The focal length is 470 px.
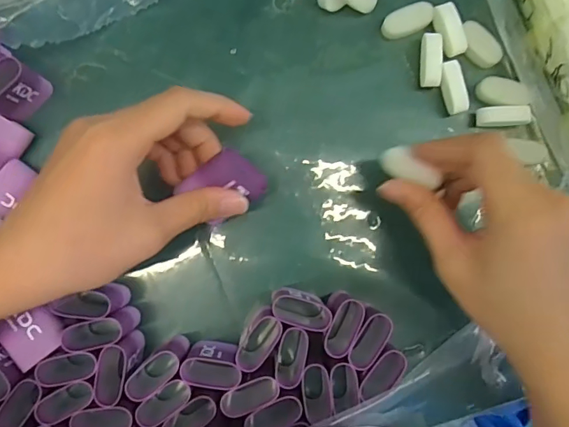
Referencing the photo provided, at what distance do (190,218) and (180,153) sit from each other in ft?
0.17

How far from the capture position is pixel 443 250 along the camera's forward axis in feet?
0.81

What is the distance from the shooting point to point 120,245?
21.4cm

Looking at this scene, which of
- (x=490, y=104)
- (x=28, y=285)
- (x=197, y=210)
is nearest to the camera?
(x=28, y=285)

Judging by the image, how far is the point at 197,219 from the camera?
9.62 inches

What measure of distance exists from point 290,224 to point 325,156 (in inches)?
2.06

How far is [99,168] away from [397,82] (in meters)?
0.21

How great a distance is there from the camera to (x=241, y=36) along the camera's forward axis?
31.6cm

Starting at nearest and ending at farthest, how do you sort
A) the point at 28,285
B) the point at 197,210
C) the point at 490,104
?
the point at 28,285
the point at 197,210
the point at 490,104

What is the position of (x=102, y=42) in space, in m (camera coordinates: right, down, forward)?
(-0.122, -0.115, 0.312)

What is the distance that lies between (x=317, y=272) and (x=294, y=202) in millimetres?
51

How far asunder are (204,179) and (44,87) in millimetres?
133

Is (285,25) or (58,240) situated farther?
(285,25)

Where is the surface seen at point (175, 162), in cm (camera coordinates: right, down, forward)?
(-6.3, -3.0, 27.3)

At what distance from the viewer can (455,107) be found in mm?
309

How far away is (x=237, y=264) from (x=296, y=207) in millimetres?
56

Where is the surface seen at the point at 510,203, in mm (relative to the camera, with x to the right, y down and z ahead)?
(101, -4, 214)

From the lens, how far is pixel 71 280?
0.21 m

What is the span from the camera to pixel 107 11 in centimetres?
30.4

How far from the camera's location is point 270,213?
324mm

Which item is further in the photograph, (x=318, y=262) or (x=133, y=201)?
(x=318, y=262)

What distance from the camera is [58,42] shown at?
293mm

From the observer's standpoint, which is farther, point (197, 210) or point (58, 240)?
point (197, 210)
